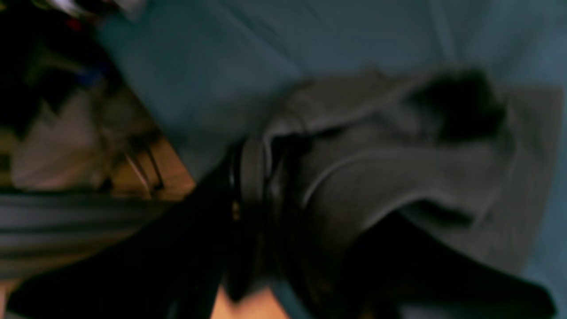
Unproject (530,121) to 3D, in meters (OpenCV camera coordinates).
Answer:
(0.157, -0.024, 0.152)

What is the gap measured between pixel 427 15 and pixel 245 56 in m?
0.180

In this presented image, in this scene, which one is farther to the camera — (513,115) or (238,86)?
(238,86)

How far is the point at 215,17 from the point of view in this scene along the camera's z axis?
30.2 cm

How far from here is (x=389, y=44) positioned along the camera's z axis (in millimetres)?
215

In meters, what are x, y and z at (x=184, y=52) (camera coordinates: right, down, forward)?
(-0.128, -0.138, 0.311)

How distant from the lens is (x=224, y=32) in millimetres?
291

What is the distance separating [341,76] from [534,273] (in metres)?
0.193

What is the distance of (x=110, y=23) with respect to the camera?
37.3 centimetres

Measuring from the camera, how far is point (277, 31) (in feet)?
0.863

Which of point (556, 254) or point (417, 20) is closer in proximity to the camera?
point (556, 254)

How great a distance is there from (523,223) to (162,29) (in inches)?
16.81

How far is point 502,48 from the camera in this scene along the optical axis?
18.1 cm

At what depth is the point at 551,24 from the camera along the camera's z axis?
0.565 feet

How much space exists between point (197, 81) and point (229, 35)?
6.6 cm

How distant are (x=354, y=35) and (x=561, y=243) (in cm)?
21.8

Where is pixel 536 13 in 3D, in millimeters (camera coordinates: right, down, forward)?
(189, -110, 177)

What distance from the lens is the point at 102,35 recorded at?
37.3cm

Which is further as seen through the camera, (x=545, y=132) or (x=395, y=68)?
(x=395, y=68)

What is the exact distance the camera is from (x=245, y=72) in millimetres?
270

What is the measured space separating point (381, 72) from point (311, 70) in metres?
0.066

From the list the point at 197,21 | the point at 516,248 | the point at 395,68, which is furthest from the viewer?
the point at 197,21

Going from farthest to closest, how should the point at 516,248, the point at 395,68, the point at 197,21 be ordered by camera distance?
the point at 197,21
the point at 395,68
the point at 516,248
